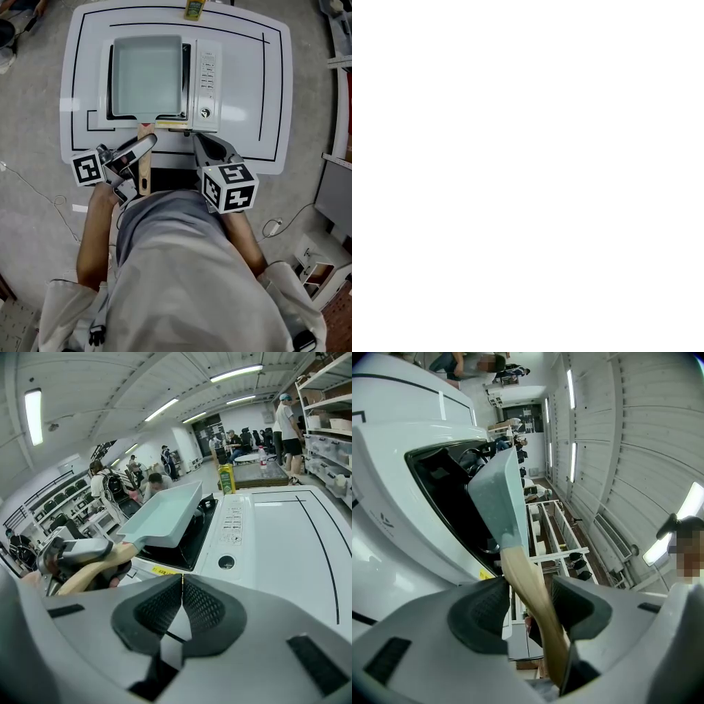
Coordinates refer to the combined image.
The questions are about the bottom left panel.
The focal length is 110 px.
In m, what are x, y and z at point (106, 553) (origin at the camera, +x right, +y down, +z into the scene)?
(-0.093, 0.035, 0.135)

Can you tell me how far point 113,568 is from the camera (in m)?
0.153

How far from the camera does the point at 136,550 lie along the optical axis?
0.169 meters

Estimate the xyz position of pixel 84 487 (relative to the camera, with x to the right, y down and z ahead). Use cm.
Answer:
(-251.1, -107.0, 244.1)

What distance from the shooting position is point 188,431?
15.635 feet

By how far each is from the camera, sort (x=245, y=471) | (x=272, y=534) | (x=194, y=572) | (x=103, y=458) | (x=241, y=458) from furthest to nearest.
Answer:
(x=103, y=458)
(x=241, y=458)
(x=245, y=471)
(x=272, y=534)
(x=194, y=572)

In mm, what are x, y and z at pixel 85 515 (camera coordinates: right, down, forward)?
(-4954, -611, 5125)

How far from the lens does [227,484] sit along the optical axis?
14.26 inches

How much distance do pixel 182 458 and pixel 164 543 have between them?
5591 mm

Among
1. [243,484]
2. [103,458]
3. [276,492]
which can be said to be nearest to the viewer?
[276,492]

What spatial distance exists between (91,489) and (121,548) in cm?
179.7

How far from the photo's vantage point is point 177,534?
0.561 ft

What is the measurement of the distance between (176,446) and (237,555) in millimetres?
5720

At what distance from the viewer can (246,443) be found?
2619 millimetres

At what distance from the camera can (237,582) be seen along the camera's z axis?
12.2 centimetres

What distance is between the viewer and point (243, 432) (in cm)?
261.5

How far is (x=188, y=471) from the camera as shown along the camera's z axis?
5.079 meters

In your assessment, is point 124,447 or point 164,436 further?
point 124,447

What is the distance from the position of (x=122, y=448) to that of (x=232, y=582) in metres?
7.392

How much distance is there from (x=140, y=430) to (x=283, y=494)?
5.798 metres

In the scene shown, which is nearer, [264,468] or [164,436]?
[264,468]

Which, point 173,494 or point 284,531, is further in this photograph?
point 173,494

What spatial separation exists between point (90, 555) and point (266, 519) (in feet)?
1.322
